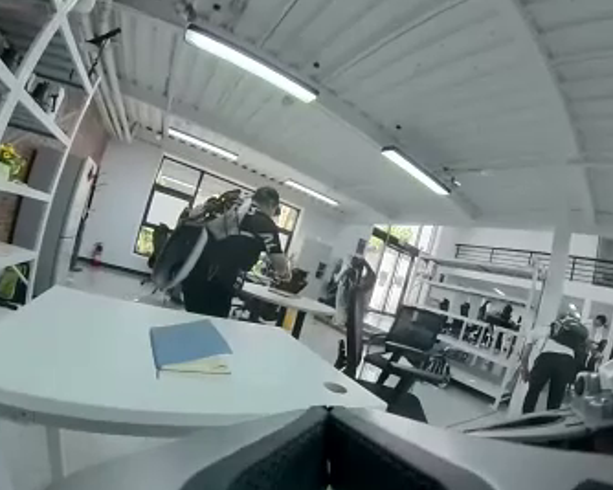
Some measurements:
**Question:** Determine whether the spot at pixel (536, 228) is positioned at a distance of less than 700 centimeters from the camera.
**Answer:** yes

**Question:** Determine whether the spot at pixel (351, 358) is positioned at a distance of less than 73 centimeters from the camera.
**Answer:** no

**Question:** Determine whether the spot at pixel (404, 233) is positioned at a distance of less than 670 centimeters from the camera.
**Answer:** yes

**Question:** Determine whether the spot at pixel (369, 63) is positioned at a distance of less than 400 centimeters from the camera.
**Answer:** yes

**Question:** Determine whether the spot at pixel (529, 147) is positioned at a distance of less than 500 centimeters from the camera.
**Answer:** yes

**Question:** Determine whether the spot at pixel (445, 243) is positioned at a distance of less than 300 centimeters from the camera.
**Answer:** no

